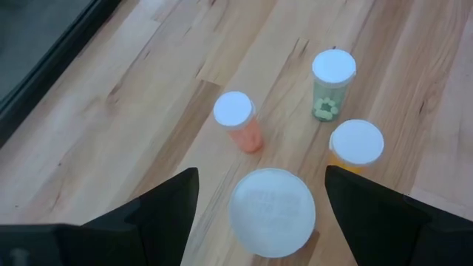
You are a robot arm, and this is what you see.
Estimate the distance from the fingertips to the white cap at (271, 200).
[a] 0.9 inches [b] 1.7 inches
[a]
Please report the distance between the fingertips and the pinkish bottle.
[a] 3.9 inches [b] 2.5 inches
[b]
